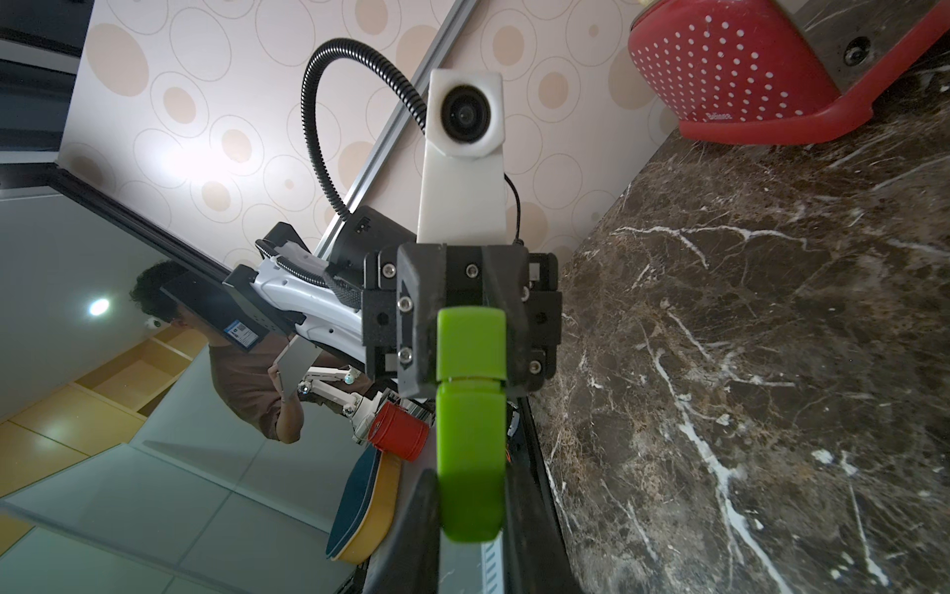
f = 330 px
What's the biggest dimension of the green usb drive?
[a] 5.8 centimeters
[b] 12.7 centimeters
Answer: a
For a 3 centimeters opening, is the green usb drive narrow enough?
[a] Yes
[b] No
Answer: a
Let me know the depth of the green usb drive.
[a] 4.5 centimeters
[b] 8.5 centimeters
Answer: b
